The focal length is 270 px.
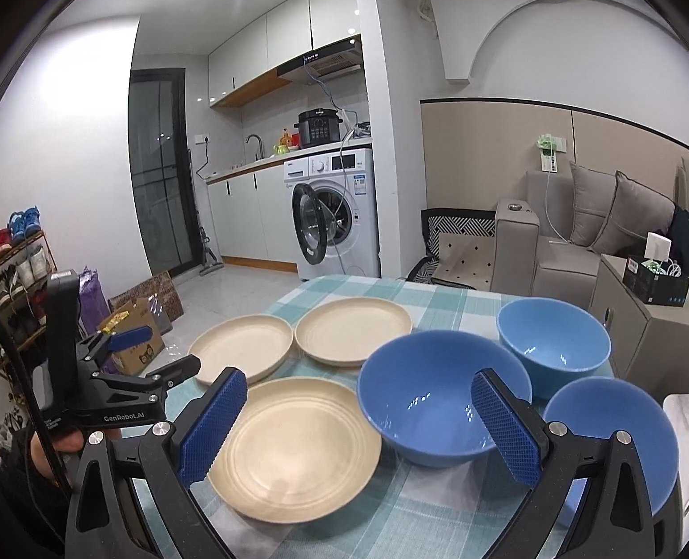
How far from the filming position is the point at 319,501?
0.622 ft

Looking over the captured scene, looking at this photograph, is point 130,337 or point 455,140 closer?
point 130,337

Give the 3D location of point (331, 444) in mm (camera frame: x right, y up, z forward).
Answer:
(-17, -178, 257)

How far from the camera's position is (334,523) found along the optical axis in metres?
0.171

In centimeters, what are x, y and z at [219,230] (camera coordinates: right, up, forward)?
(-123.6, 49.7, 247.9)

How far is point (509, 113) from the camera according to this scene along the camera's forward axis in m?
1.245

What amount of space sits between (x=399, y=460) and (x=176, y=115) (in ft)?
9.631

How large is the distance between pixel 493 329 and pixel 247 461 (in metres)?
0.428

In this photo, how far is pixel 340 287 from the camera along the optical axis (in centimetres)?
66.6

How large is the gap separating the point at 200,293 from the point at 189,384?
184.8 cm

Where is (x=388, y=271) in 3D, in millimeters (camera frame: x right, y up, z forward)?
(257, 49, 1582)

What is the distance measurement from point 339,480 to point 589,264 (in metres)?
1.285

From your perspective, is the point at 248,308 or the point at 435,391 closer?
the point at 435,391

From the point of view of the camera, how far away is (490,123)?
4.431 ft

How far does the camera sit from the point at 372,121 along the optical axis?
1271 millimetres

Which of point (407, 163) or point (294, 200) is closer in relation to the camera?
point (407, 163)

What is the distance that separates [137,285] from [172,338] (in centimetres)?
44.7

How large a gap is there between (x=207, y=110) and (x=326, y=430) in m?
2.994

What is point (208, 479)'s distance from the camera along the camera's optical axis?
0.633ft

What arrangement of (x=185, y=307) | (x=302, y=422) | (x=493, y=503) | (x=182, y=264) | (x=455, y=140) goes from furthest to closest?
(x=182, y=264)
(x=185, y=307)
(x=455, y=140)
(x=302, y=422)
(x=493, y=503)

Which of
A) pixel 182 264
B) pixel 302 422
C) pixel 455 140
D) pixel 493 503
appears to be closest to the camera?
pixel 493 503

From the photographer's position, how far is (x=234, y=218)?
228.3 centimetres

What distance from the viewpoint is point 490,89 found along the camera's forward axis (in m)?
1.273
